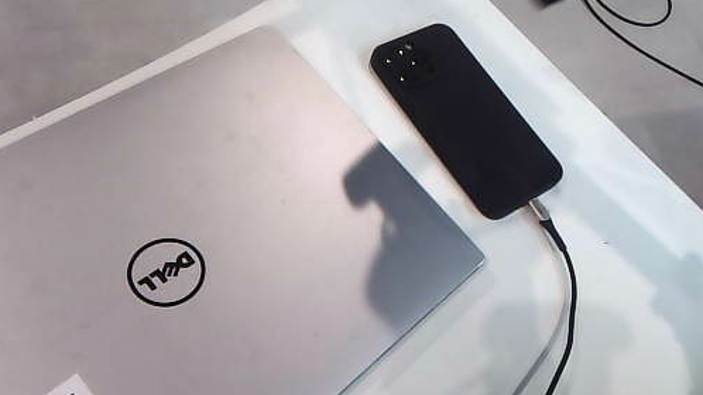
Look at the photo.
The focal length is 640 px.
Operator: Who's farther from the camera here, the silver laptop at 205,246 or the black phone at 497,158? Tell me briefly.
Robot: Looks like the black phone.
Operator: What's the biggest dimension of the black phone at 497,158, in centimeters? Tell me briefly.
Robot: Estimated 16.0 cm.
Operator: Measure the black phone at 497,158 to the silver laptop at 205,246, straight line. Answer in centimeters. Tell me briefly.
Robot: Somewhere around 21.8 cm.
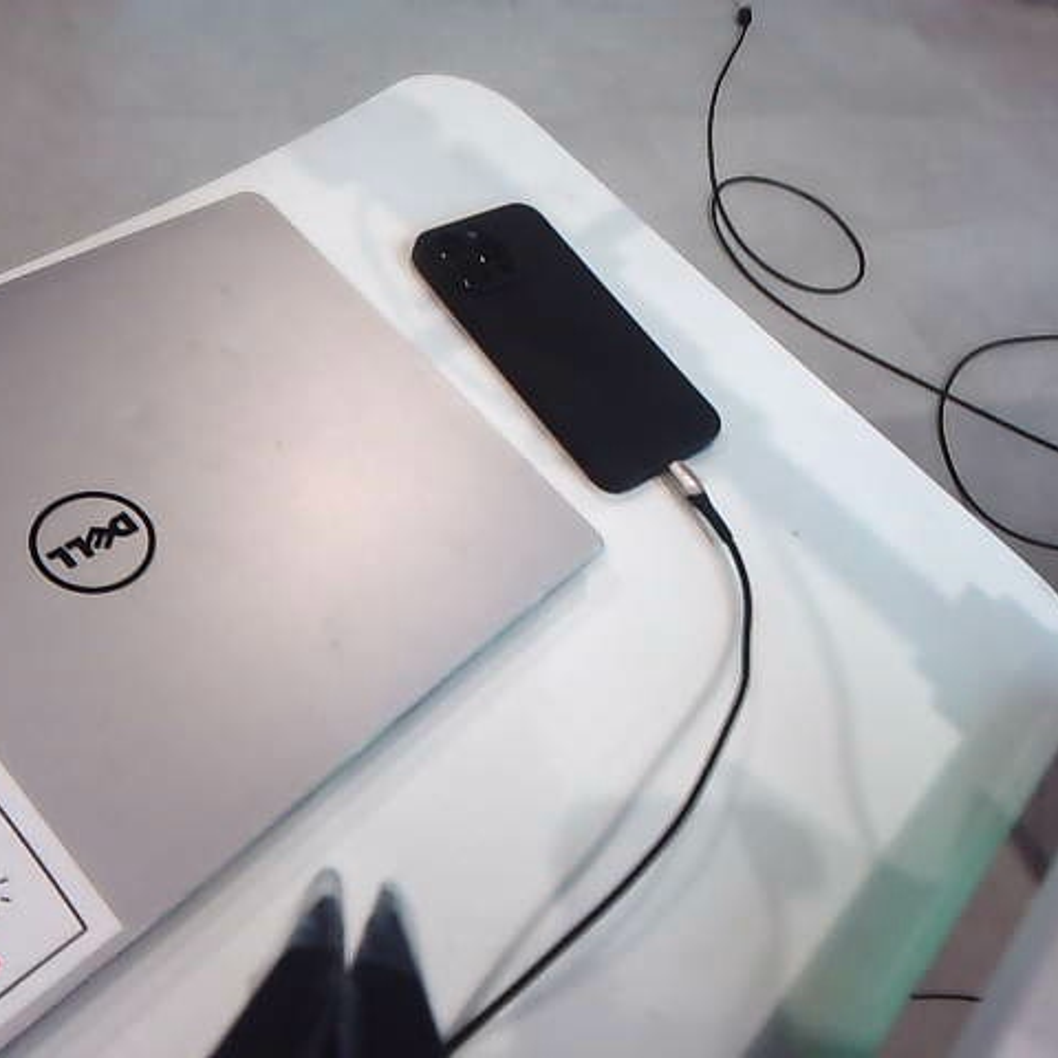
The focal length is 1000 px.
Operator: Who's farther from the camera here, the black phone at 605,391 or the silver laptop at 150,501? Tell me briefly.
Robot: Looks like the black phone.
Operator: Measure the silver laptop at 150,501 to the black phone at 605,391, straight line. Answer in centimeters. Tell me briefly.
Robot: Somewhere around 21.5 cm.
